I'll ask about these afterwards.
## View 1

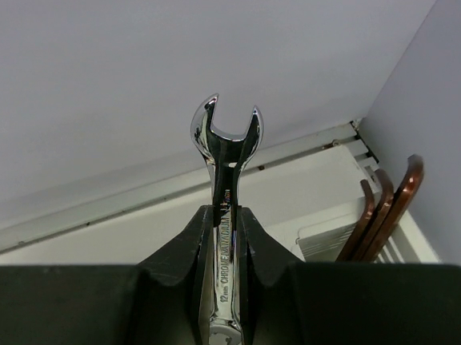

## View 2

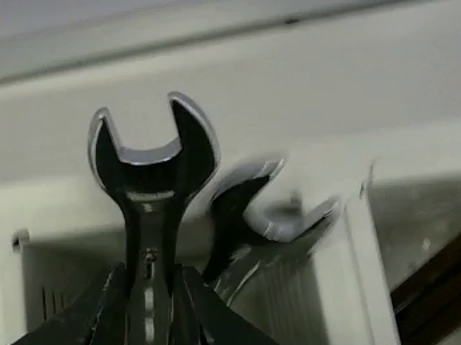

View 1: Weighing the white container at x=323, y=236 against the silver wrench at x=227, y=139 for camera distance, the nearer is the silver wrench.
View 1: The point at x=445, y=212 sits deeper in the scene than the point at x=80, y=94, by 0.114m.
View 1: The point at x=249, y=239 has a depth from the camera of 0.100m.
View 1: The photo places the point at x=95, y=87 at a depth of 0.241m.
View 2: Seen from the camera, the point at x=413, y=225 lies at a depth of 0.178m.
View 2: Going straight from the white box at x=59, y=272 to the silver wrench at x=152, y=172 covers 0.048m.
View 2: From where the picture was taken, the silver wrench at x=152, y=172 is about 0.120m away.
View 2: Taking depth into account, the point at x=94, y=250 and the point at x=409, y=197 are 0.089m apart.
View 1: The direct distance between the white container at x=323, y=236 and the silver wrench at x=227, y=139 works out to 0.126m.
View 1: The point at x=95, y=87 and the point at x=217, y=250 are 0.178m apart.
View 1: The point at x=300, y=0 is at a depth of 0.241m.
